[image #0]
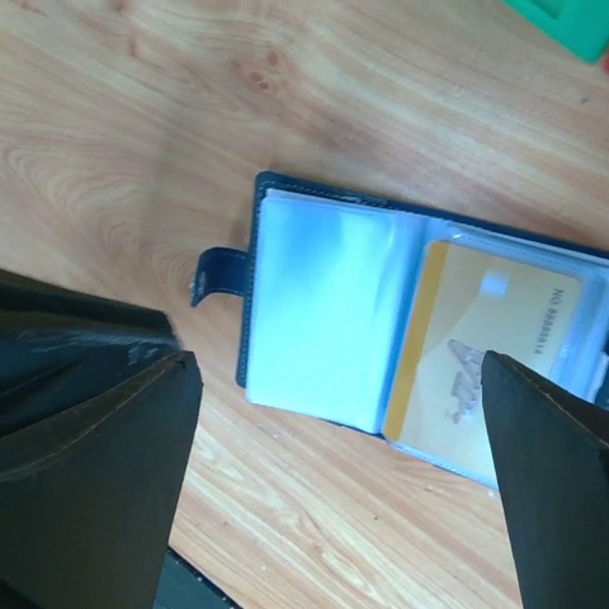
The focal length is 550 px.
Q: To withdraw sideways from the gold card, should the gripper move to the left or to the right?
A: Left
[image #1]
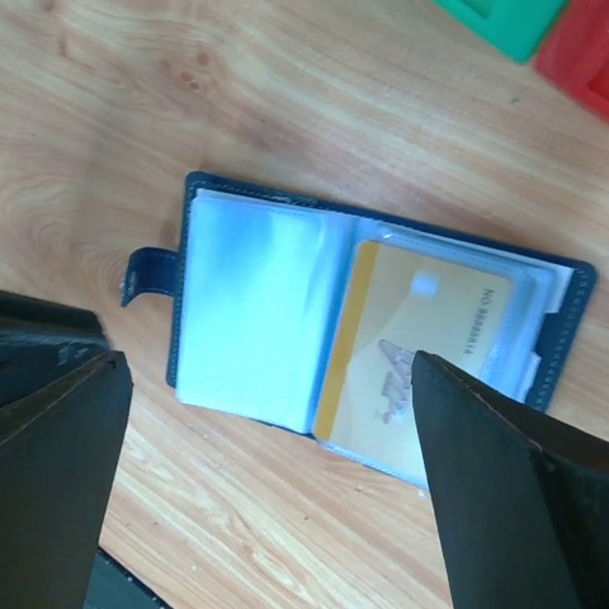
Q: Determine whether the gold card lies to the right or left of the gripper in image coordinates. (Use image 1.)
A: Right
